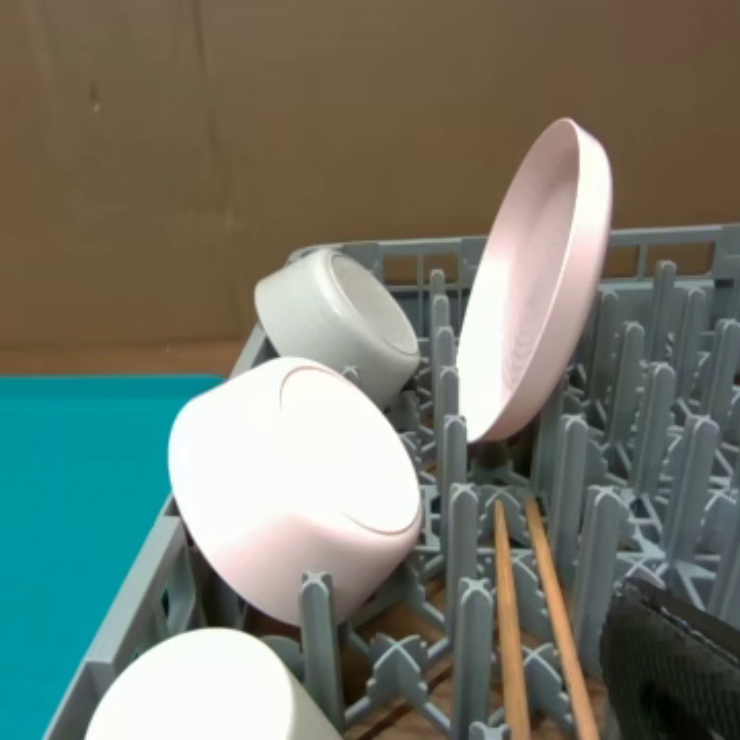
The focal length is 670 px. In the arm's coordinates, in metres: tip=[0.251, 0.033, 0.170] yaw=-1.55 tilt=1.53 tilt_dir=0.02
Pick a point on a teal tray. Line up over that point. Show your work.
Teal tray: at (1, 486)
Where the gripper would land: below the image
Gap right in the image ≈ -0.213 m
Gap up in the image ≈ 0.304 m
Image right, in the arm's axes = (cos(yaw), sin(yaw)) = (cos(-1.55), sin(-1.55)) = (0.021, -1.000)
Image up, in the arm's axes = (-sin(yaw), cos(yaw)) = (1.000, 0.021)
Move = gap right * image right + gap up * image up = -0.213 * (0.021, -1.000) + 0.304 * (1.000, 0.021) = (0.300, 0.219) m
New position = tip + move = (0.251, 0.033) + (0.300, 0.219) = (0.551, 0.252) m
Length of the move = sqrt(0.300^2 + 0.219^2) = 0.371 m
Lined up to begin with (within 0.02 m)? 0.371 >= 0.02, so no
